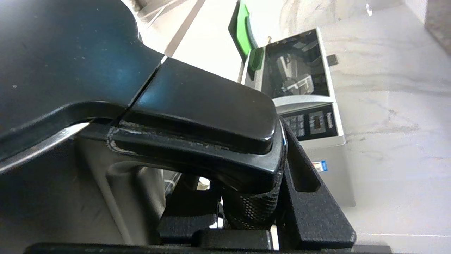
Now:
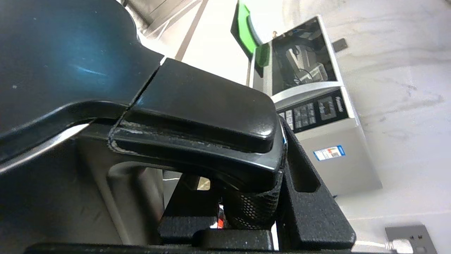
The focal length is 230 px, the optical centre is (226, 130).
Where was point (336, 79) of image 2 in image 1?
[328, 95]
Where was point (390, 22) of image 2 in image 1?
[380, 46]
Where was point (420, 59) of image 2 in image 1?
[403, 86]
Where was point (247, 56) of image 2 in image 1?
[241, 58]
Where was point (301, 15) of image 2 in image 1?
[297, 25]
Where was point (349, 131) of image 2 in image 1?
[335, 148]
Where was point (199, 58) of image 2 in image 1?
[193, 51]
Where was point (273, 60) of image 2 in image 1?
[265, 65]
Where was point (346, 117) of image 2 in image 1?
[335, 134]
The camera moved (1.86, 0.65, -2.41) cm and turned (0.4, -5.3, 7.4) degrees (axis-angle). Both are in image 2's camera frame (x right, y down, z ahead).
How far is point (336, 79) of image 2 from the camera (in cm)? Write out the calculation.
In image 1: (328, 95)
Lens distortion: small
Without the rotation = (328, 95) rotated by (-0.4, 5.3, -7.4) degrees = (349, 80)
Disparity in x = 349 - 336 = 13 px
Pixels from centre = 349 - 226 = 123 px
Depth = (focal length * move right - pixels from centre * move ahead) / disparity = (230 * 1.86 - 123 * (-2.41)) / 13 = (427.8 - (-296.43)) / 13 = 724.23 / 13 = 55.7 cm
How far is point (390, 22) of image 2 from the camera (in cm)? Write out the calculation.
In image 1: (380, 46)
Lens distortion: small
Without the rotation = (380, 46) rotated by (-0.4, 5.3, -7.4) degrees = (399, 20)
Disparity in x = 399 - 390 = 9 px, too small to triangulate
Depth by eye ~ 109.3 cm
